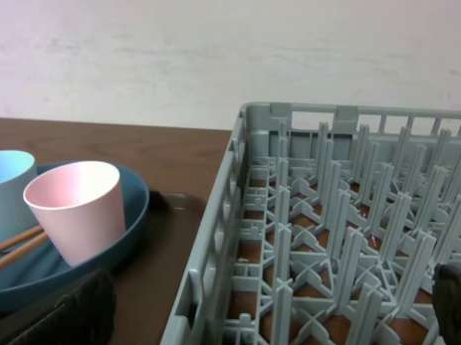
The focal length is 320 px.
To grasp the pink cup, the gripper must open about 72 mm.
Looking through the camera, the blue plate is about 239 mm away.
